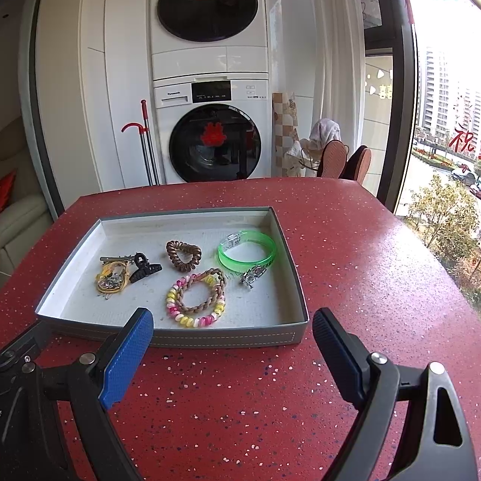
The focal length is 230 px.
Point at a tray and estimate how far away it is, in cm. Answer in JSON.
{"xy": [270, 314], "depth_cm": 22.6}
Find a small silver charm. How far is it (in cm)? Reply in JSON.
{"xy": [247, 278], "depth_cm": 25.8}
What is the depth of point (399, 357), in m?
0.169
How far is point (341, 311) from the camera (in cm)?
22.6
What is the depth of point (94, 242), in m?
0.328
